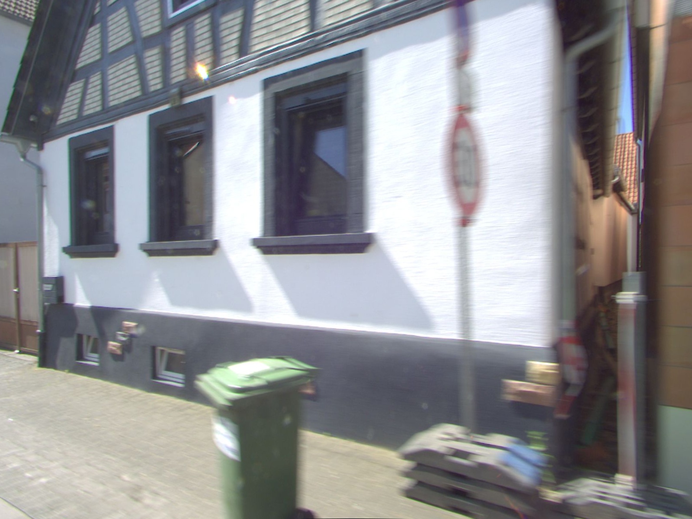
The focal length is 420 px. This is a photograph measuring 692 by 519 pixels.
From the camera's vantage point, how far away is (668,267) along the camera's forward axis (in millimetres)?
2851

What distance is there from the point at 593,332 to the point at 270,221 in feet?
13.7

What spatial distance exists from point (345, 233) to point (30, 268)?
6.32 metres

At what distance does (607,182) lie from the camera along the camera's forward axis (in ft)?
32.1

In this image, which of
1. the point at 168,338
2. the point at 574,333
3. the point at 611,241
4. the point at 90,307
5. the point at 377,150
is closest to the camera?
the point at 574,333

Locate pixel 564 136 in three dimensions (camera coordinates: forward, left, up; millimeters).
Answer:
(3243, -1670, 905)

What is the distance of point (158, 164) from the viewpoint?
16.2ft

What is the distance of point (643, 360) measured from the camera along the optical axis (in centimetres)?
690

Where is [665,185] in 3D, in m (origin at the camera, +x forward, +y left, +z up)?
(3.34, -2.53, 0.56)

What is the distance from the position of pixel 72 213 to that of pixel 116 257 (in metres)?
1.17

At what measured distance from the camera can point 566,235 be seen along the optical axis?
3.08m

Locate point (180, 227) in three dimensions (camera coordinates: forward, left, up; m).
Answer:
(4.98, 1.92, 0.36)

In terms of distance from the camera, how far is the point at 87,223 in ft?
19.5

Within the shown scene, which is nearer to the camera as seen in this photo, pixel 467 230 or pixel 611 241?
pixel 467 230

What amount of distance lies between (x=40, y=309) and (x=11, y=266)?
83.3 inches

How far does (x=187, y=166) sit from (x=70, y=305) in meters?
2.69

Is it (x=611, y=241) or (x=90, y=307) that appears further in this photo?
(x=611, y=241)

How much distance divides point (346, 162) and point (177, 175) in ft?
8.07

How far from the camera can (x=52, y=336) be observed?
6.16 meters

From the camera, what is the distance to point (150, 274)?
5038 millimetres

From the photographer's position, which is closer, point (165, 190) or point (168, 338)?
point (168, 338)

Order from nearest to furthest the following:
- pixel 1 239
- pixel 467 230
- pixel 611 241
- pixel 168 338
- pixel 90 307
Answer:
pixel 467 230 < pixel 168 338 < pixel 90 307 < pixel 1 239 < pixel 611 241

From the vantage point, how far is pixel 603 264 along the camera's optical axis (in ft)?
40.2
